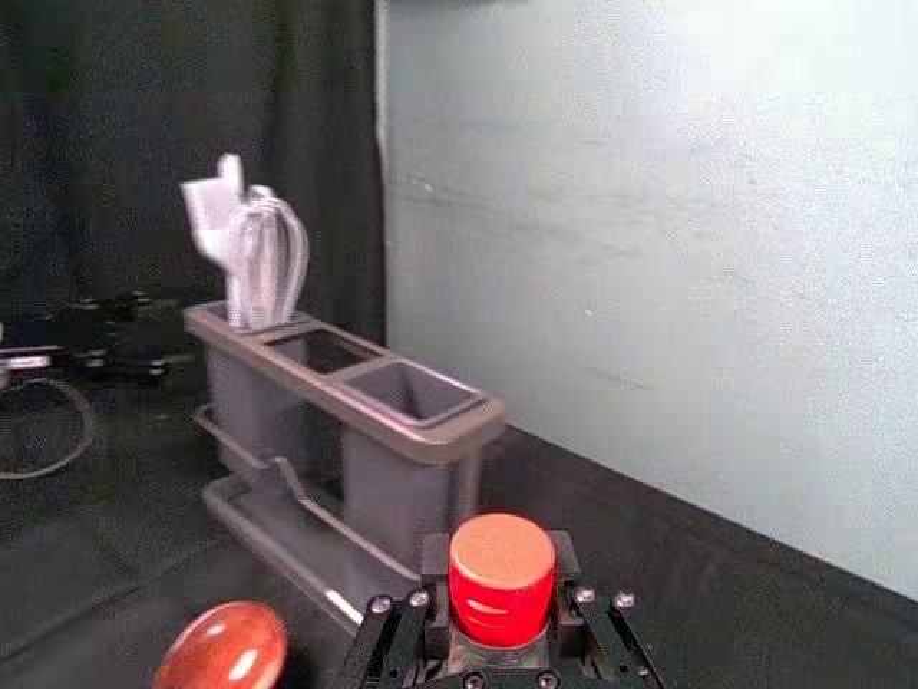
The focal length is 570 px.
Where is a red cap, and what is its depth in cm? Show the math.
Position in the image: (501, 579)
Opposite edges: (498, 646), (506, 514)
Size in the image = √((506 - 498)² + (646 - 514)²) = 132 px
Actual size ≈ 3.0 cm
Depth = focal length · actual size / size in the image = 570 · 3.0 / 132 = 13.0 cm
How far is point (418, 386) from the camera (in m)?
0.32
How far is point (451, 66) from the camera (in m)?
0.87
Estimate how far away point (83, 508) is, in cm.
42.6
